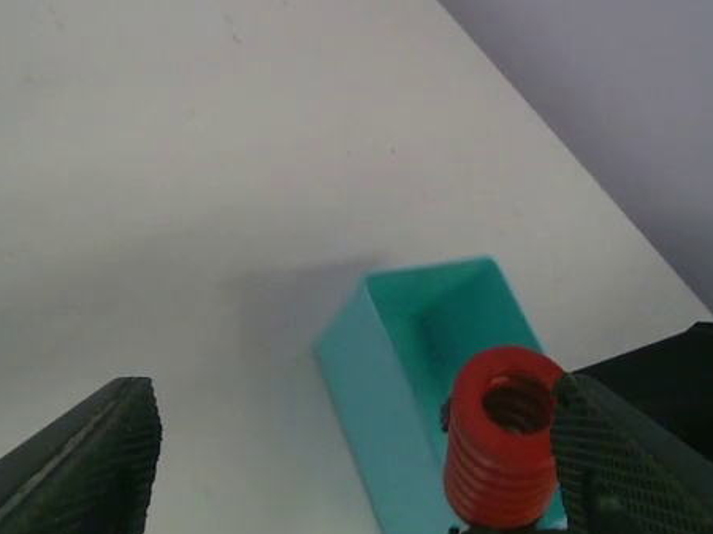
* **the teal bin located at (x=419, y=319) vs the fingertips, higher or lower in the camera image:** Higher.
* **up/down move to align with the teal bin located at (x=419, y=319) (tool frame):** 0.179m down.
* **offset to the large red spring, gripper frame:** 0.035m right / 0.046m down / 0.032m forward.
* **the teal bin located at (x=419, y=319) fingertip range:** 0.324m.
